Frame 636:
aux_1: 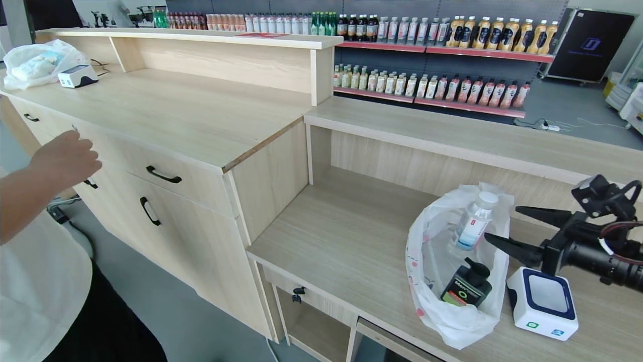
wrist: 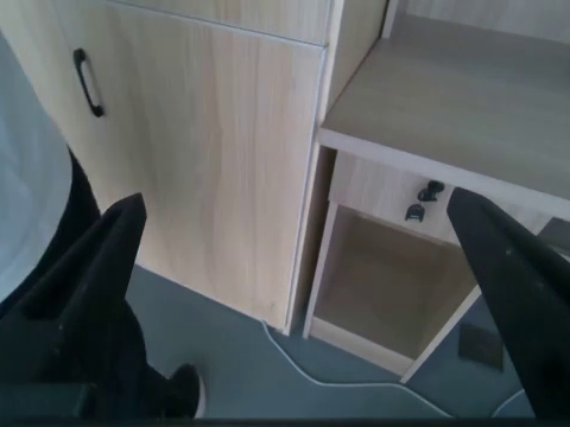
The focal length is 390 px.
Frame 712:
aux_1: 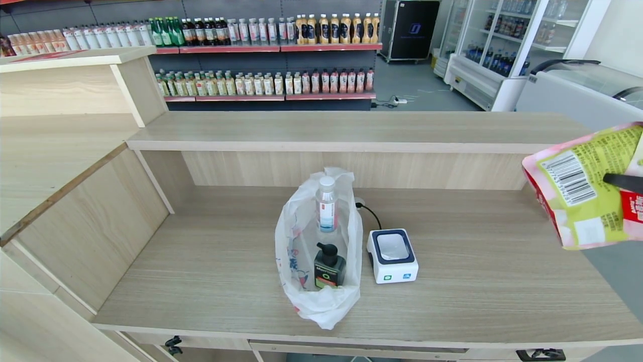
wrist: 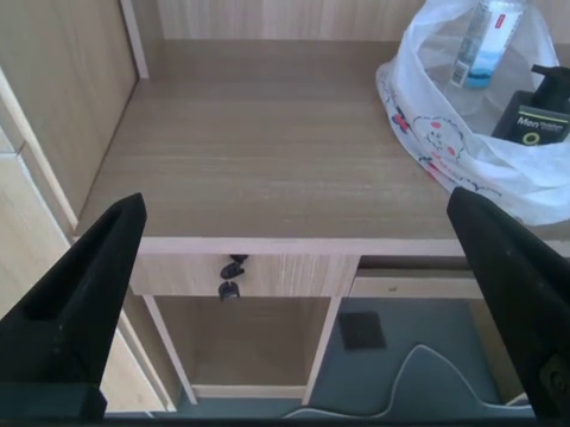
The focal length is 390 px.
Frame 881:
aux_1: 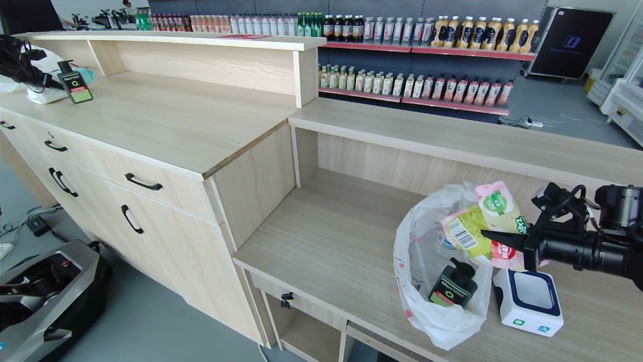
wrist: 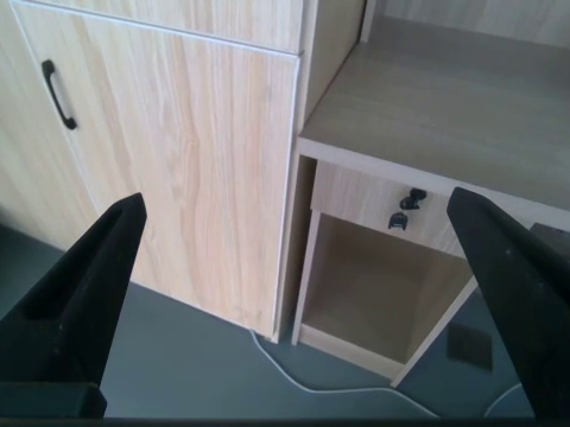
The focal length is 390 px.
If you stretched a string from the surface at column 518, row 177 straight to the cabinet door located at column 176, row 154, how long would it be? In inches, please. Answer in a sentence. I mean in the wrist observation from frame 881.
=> The distance of the surface at column 518, row 177 from the cabinet door located at column 176, row 154 is about 19.6 inches.
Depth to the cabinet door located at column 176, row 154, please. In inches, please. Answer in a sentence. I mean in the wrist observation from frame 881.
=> The distance from the camera to the cabinet door located at column 176, row 154 is 25.4 inches.
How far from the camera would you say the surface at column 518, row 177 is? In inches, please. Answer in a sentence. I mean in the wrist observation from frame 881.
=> The camera's distance to the surface at column 518, row 177 comes out to 20.4 inches.
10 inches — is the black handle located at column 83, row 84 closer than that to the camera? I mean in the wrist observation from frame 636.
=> no
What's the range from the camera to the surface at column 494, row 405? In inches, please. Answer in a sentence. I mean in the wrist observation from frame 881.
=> The camera is separated from the surface at column 494, row 405 by 40.5 inches.
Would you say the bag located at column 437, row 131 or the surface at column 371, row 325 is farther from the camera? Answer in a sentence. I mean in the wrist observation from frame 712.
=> Of the bag located at column 437, row 131 and the surface at column 371, row 325, the more distant from the viewpoint is the surface at column 371, row 325.
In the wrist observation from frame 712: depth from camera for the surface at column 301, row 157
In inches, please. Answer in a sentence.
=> The surface at column 301, row 157 has a depth from the camera of 20.1 inches.
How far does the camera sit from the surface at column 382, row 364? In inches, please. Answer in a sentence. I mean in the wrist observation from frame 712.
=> The surface at column 382, row 364 has a depth from the camera of 42.0 inches.
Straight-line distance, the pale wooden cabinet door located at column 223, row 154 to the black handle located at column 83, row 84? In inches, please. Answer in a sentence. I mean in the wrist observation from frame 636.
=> distance from the pale wooden cabinet door located at column 223, row 154 to the black handle located at column 83, row 84 is roughly 10.5 inches
